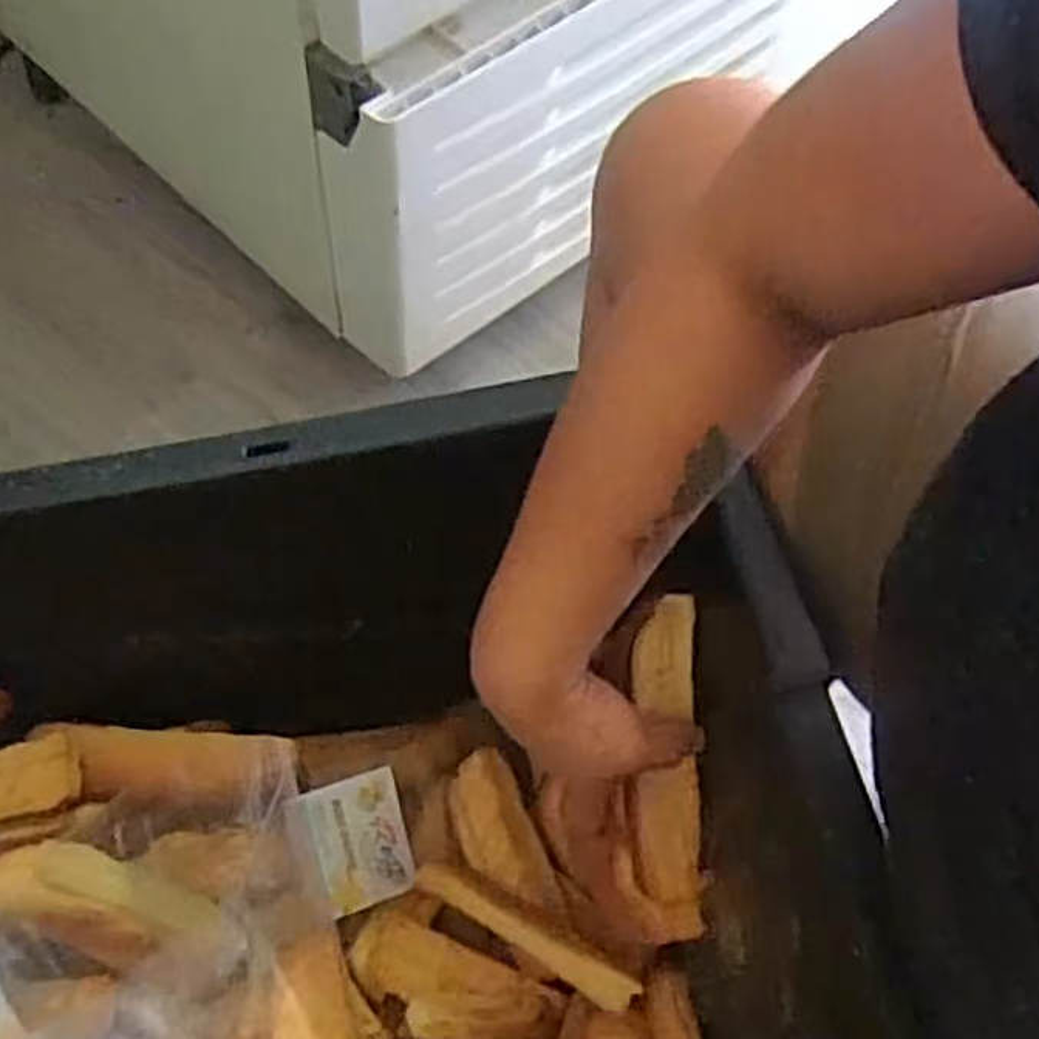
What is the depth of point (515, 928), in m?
0.572
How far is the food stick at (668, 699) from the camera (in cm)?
49.1
